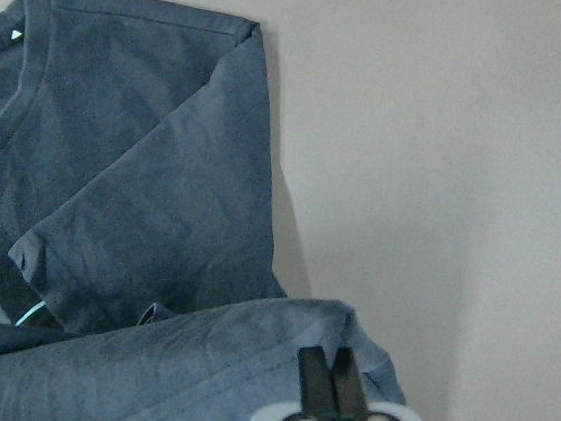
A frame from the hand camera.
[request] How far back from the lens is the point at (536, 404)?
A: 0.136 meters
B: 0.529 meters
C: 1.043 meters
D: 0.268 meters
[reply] D
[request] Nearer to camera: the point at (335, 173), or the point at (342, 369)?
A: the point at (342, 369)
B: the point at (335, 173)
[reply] A
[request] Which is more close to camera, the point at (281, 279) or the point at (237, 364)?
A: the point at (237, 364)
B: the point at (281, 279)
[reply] A
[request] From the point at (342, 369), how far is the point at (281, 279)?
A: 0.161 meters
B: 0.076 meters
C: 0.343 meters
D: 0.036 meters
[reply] A
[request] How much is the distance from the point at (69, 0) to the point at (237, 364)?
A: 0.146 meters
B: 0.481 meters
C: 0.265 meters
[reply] C
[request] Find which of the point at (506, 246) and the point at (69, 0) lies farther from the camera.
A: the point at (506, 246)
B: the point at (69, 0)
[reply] B
